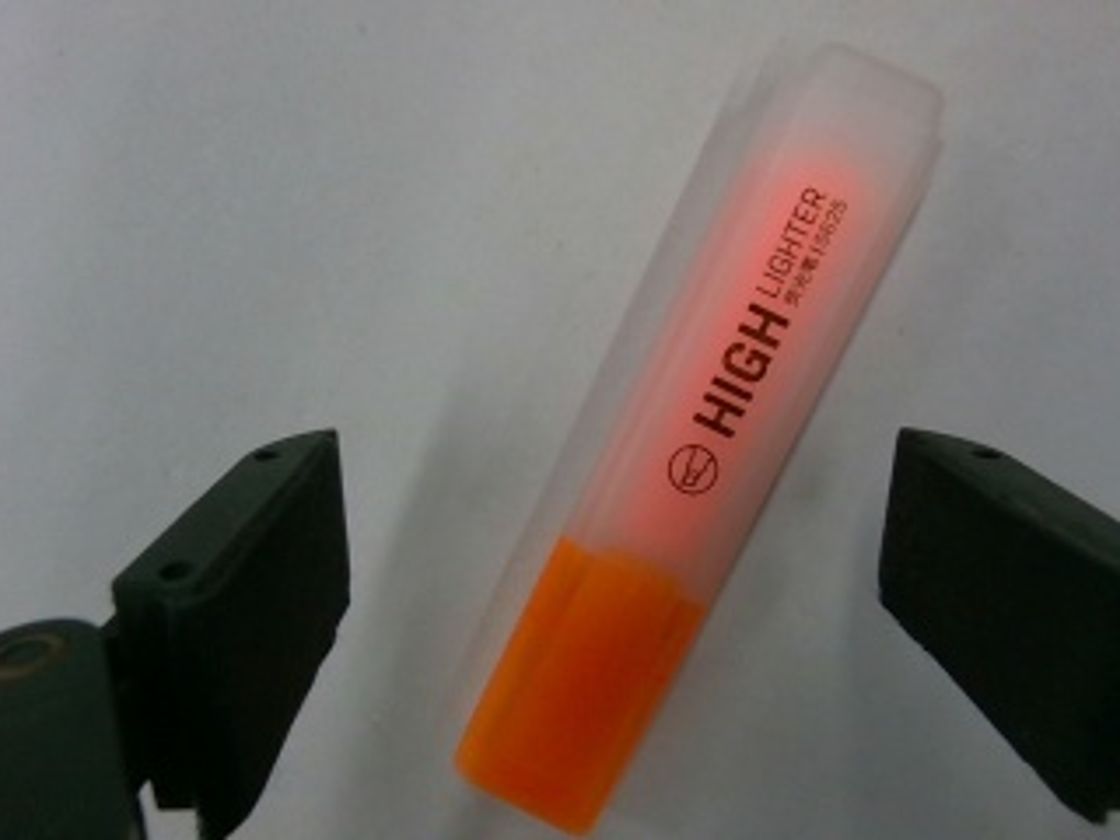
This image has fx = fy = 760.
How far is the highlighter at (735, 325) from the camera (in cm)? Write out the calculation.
Real span: about 12.3 cm
Edges: (500, 796), (869, 58)
Span in the image = sqrt((869 - 500)^2 + (796 - 58)^2) = 825 px
Distance = focal length * real span / span in the image = 760 * 12.3 / 825 = 11.3 cm
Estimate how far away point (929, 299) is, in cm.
11.7
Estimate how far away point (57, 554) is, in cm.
12.7
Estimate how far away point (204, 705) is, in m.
0.064
